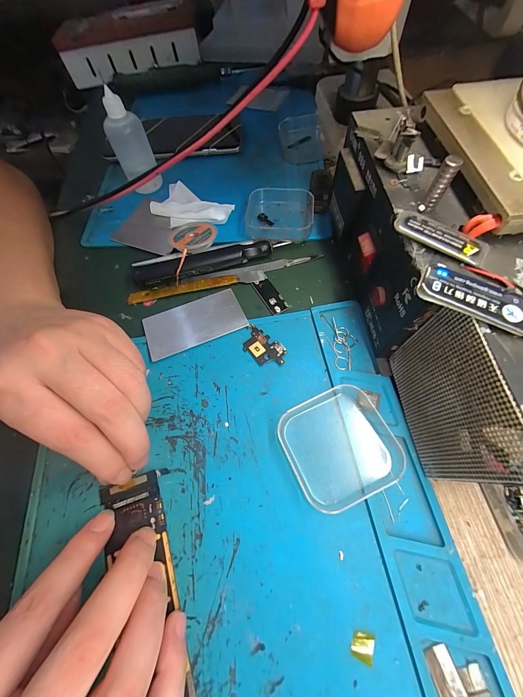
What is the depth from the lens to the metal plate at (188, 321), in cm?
22.3
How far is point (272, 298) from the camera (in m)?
0.231
